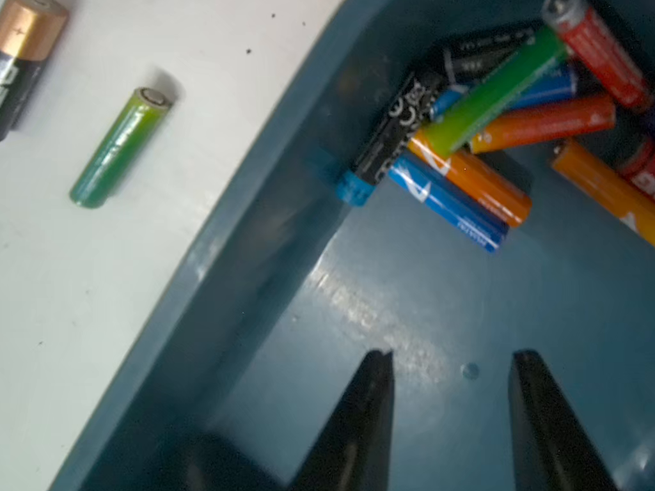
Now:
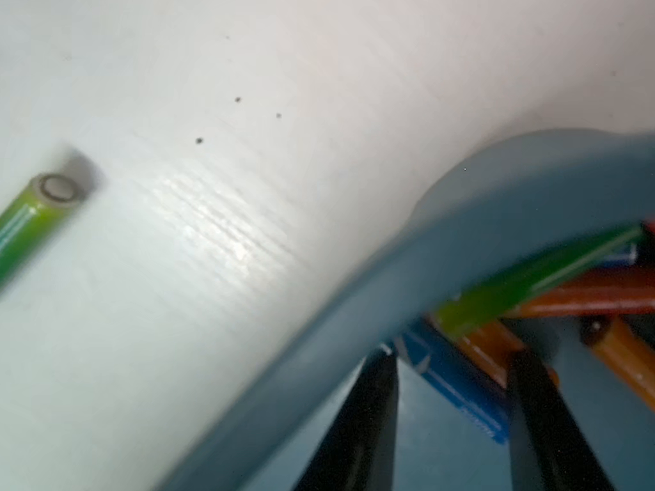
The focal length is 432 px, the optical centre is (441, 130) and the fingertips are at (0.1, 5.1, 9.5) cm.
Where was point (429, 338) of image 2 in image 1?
[425, 170]
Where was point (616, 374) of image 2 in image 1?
[577, 184]
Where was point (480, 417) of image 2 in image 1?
[473, 231]
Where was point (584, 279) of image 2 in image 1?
[538, 111]
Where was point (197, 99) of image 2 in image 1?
[243, 18]
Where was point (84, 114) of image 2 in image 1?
[164, 41]
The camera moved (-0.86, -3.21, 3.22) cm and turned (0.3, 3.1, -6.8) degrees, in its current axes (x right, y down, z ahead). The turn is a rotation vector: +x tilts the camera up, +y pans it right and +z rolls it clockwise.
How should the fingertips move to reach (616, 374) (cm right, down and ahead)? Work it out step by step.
In image 1: (577, 184)
Lens distortion: small
With the camera's turn undone = (577, 184) rotated by (-0.3, -3.1, 6.8) degrees = (545, 200)
Shift in y = 200 - 374 = -174 px
Pixels from centre = 200 - 130 = 70 px
Depth = (focal length × move down - pixels from centre × move ahead) / shift = (432 × (-3.21) - 70 × 3.22) / (-174) = (-1386.72 - 225.4) / (-174) = -1612.12 / (-174) = 9.3 cm
Right of the camera ≈ 3.8 cm
Down from the camera ≈ 4.9 cm
From the fingertips = (right, down, depth) - fingertips = (3.8, 4.9, 9.3) - (0.1, 5.1, 9.5) = (3.7, -0.2, -0.2) cm
Would the fingertips close on that exact spot? maybe
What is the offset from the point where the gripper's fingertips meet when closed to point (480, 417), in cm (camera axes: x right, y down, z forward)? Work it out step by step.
In image 1: (473, 231)
Lens distortion: small
With the camera's turn undone = (473, 231) rotated by (-0.3, -3.1, 6.8) degrees = (437, 235)
Shift in y = 235 - 417 = -182 px
Pixels from centre = 235 - 130 = 105 px
Depth = (focal length × move down - pixels from centre × move ahead) / shift = (432 × (-3.21) - 105 × 3.22) / (-182) = (-1386.72 - 338.1) / (-182) = -1724.82 / (-182) = 9.5 cm
Right of the camera ≈ 0.8 cm
Down from the camera ≈ 5.9 cm
From the fingertips = (right, down, depth) - fingertips = (0.8, 5.9, 9.5) - (0.1, 5.1, 9.5) = (0.7, 0.8, 0.0) cm
Would the fingertips close on that exact spot? yes
